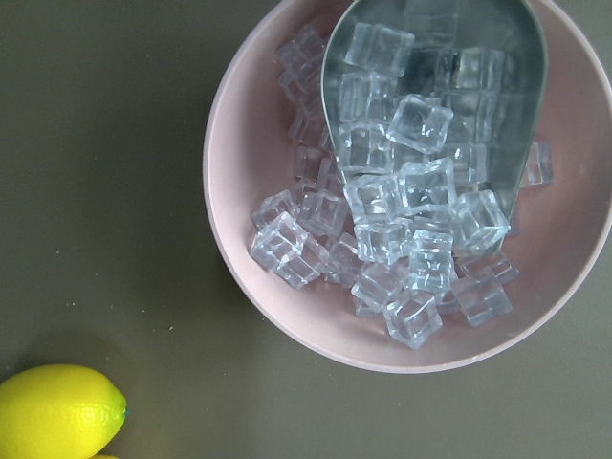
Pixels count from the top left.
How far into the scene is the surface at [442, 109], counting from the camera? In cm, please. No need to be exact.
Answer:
21 centimetres.
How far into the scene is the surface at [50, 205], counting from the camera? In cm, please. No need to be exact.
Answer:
32 centimetres.
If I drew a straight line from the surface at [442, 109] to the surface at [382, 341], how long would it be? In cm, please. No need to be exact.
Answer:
13 centimetres.
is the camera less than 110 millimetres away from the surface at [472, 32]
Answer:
No.
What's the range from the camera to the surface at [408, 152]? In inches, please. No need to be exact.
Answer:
9 inches.
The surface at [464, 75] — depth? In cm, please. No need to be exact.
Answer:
21 centimetres.
